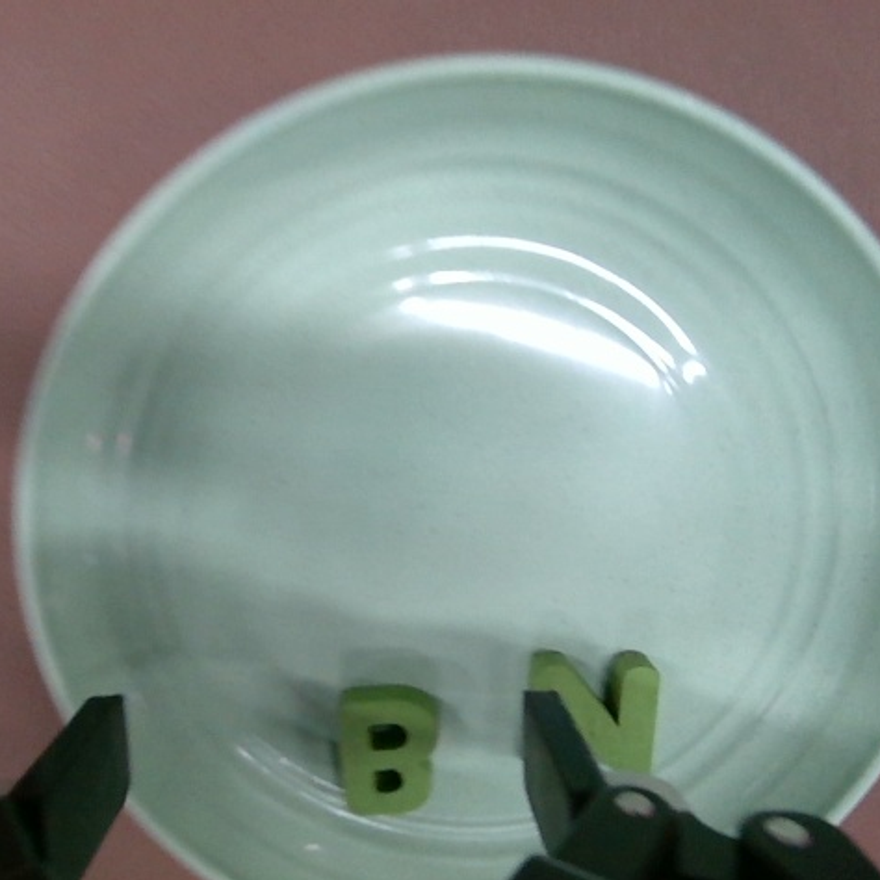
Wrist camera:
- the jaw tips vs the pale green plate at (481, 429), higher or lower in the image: lower
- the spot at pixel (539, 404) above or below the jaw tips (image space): above
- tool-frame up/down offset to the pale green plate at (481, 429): up by 2.5 in
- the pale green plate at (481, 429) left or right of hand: right
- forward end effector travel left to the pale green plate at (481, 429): 0.4 in
